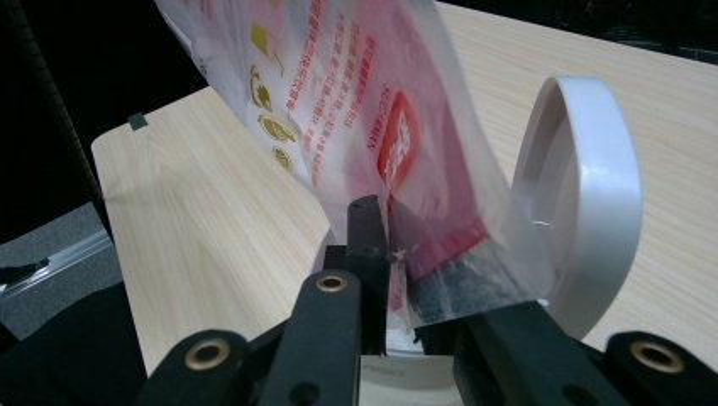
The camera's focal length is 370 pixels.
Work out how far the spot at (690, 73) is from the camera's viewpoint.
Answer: Roughly 15.2 in.
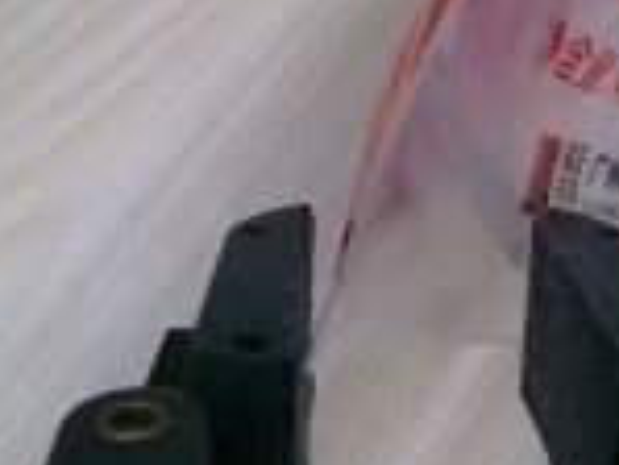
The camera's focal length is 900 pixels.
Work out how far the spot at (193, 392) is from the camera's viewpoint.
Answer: Roughly 3.2 in.
